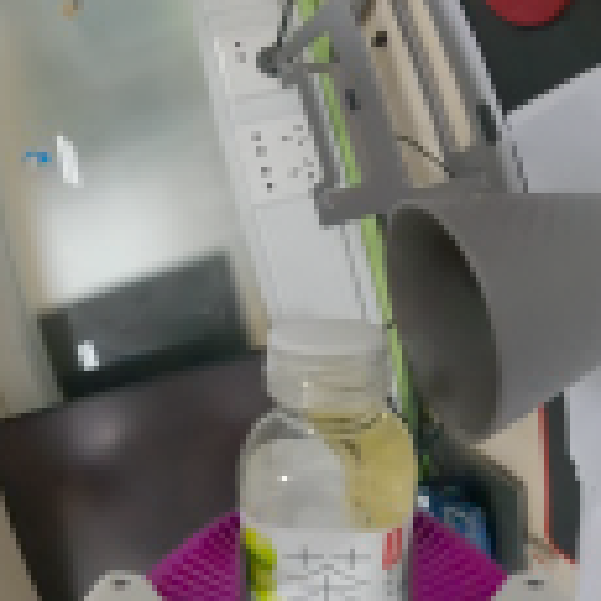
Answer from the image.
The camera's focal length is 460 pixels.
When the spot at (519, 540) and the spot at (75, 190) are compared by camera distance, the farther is the spot at (75, 190).
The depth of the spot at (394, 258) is 18 centimeters.
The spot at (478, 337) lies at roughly 18 centimeters from the camera.
